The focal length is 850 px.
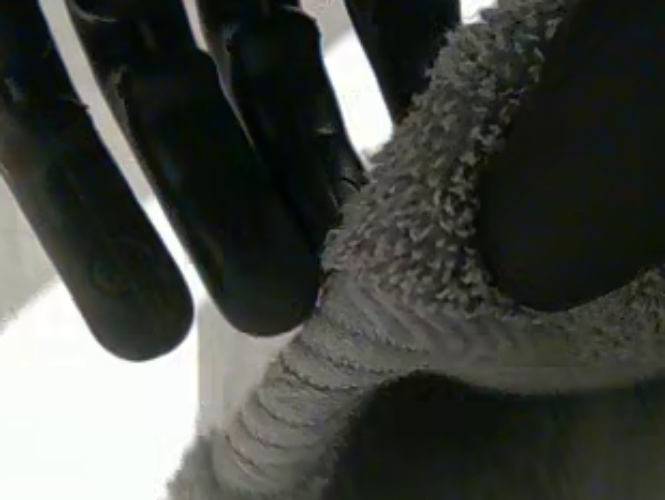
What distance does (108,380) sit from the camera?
14.86 inches

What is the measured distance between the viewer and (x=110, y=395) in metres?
0.361

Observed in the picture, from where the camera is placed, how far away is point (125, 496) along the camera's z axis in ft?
0.909

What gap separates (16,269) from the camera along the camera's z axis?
1.956 ft

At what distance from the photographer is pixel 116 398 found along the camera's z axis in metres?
0.355
